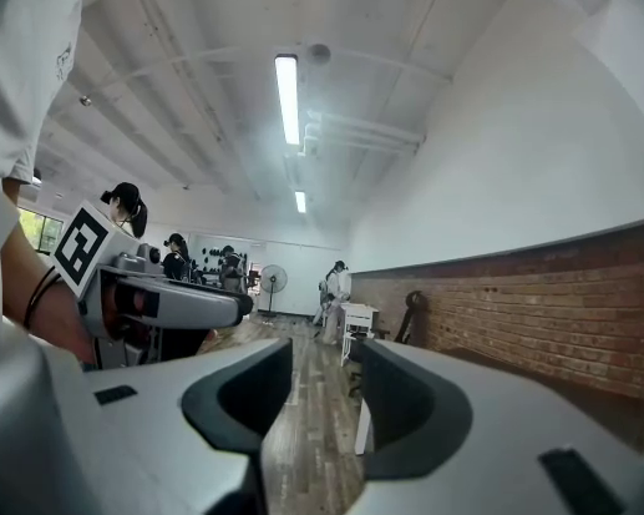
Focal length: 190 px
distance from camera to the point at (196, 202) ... 486.1 cm
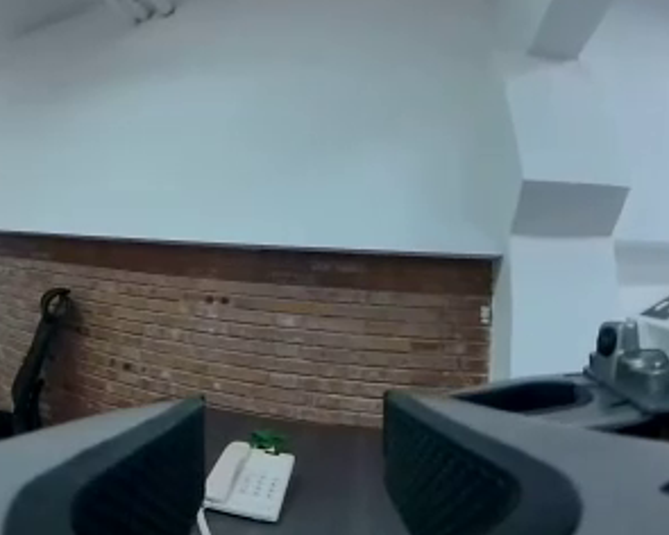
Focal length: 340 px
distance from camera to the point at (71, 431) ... 7.2 cm
